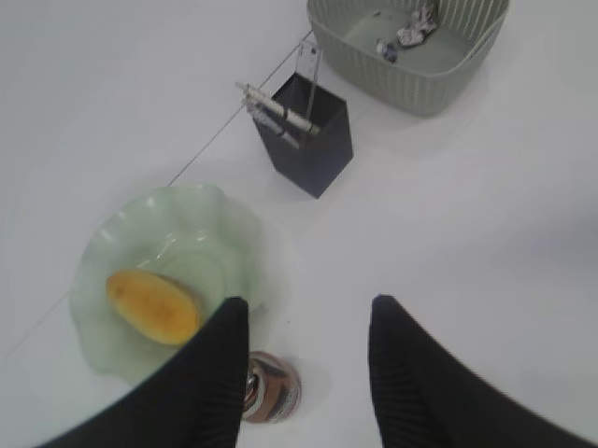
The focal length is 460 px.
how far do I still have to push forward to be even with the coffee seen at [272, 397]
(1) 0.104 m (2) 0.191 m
(2)
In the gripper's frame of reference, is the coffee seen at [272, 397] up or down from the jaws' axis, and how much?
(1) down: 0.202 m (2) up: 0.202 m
(1)
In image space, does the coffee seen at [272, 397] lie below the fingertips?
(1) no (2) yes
(2)
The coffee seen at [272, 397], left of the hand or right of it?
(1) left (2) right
(1)
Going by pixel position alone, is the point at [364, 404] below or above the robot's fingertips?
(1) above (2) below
(2)
